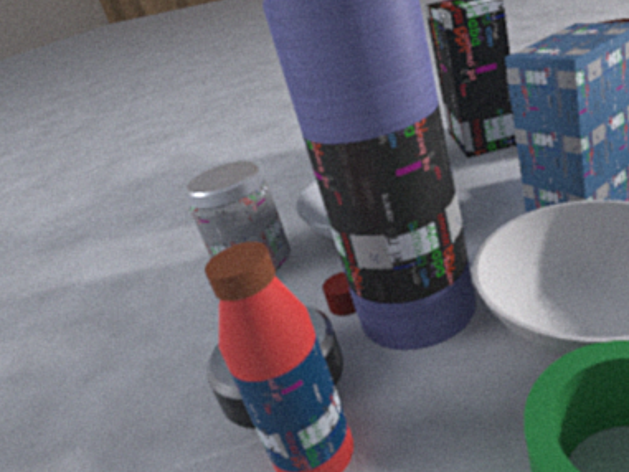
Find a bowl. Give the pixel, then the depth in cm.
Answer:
(601,274), 37.9 cm

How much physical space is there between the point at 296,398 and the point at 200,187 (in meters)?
0.255

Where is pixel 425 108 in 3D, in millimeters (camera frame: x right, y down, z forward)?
(63, -74, 313)

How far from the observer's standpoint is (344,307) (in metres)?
0.434

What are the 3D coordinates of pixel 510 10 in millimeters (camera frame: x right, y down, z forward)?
(468, -540, 1261)

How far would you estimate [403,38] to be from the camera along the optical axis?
0.291 m

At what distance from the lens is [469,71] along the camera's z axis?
57.0 cm

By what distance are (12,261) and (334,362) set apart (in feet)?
1.680

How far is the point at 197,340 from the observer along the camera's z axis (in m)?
0.469

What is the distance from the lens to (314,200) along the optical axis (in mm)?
564

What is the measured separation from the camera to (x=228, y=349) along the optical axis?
279 mm

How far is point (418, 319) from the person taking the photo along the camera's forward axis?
0.369m

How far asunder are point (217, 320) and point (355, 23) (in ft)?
0.948

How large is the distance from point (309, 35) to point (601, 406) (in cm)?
24.3

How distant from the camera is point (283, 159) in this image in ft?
2.562

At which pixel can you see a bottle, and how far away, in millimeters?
[279, 368], 277 millimeters
